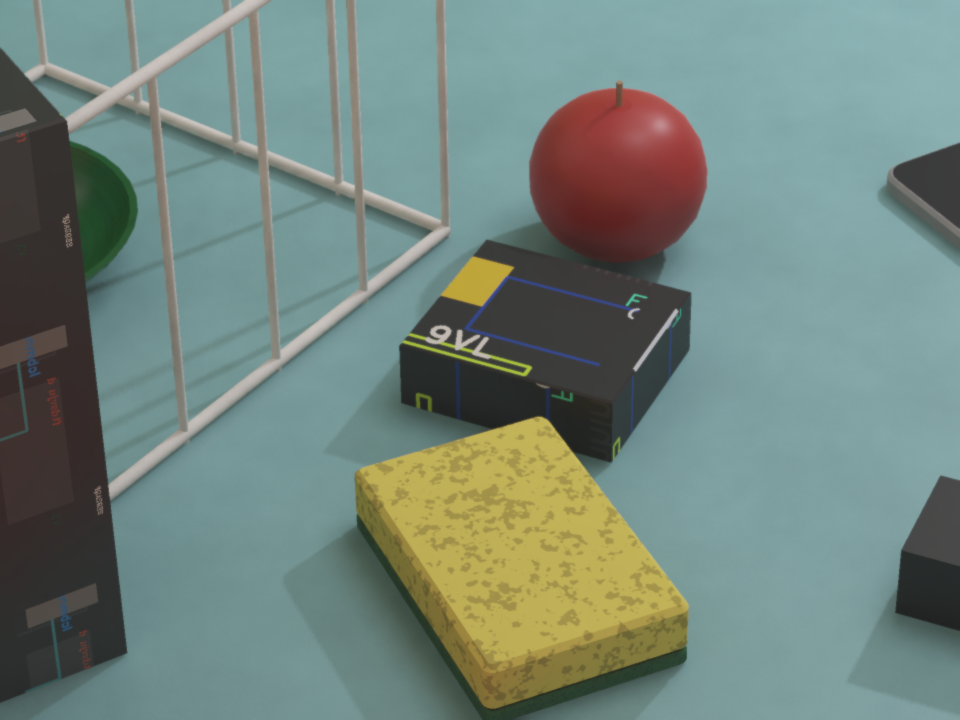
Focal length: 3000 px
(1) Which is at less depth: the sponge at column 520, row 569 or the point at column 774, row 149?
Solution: sponge at column 520, row 569
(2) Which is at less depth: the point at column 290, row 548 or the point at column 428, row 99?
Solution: point at column 290, row 548
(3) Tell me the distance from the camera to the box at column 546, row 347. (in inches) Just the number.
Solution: 42.2
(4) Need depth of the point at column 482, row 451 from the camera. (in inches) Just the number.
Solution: 40.5
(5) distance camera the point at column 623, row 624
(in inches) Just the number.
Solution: 37.7
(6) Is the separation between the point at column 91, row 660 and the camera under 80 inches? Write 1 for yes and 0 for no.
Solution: 1
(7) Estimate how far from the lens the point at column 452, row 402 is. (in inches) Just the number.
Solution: 42.5
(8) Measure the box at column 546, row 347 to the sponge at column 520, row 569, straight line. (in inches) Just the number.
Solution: 4.7
